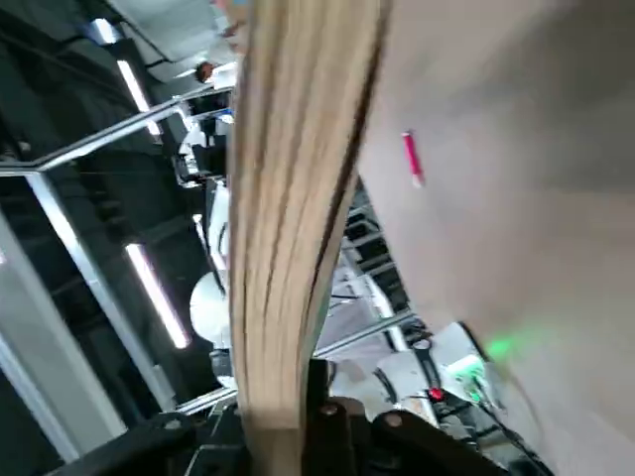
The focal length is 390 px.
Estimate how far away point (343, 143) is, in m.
0.08
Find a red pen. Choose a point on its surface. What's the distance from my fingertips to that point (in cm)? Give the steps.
Where the fingertips would meet: at (297, 374), depth ~ 15.6 cm
Red pen: at (409, 141), depth ~ 80.6 cm
Ahead = object depth - fingertip depth = 80.6 - 15.6 = 65.0 cm
Right of the fingertips ~ 19.9 cm
Down from the fingertips ~ -26.2 cm
Straight-line distance = sqrt(ahead**2 + right**2 + down**2) = sqrt(65.0**2 + 19.9**2 + (-26.2)**2) = 72.9 cm
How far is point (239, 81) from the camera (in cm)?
7.8
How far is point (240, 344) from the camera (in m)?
0.10
